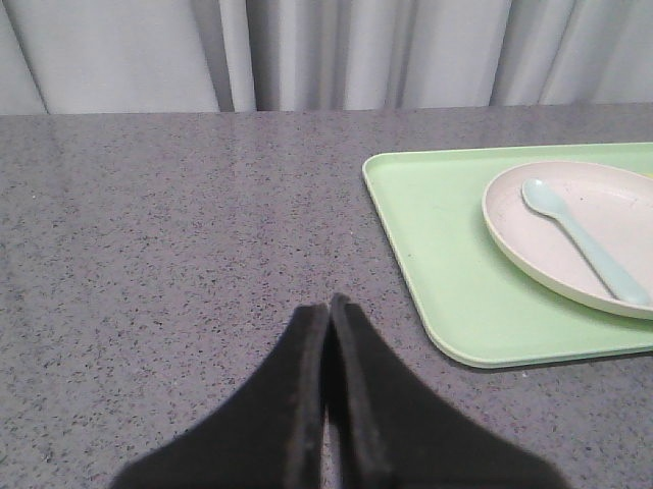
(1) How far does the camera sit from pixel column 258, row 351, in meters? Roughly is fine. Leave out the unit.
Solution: 0.32
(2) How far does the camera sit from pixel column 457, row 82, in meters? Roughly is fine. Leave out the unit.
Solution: 0.64
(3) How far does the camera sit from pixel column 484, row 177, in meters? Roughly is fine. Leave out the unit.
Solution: 0.50
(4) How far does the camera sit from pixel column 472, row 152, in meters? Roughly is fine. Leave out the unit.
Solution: 0.53
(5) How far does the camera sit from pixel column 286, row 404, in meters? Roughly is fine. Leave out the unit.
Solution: 0.07
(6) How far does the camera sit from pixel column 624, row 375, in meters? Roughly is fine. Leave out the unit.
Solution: 0.32
